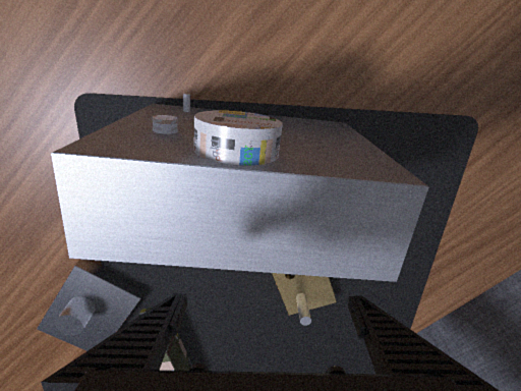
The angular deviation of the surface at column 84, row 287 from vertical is 90 deg.
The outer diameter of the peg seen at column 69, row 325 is 29 mm.
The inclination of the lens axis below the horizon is 66 deg.
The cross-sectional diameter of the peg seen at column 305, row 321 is 12 mm.
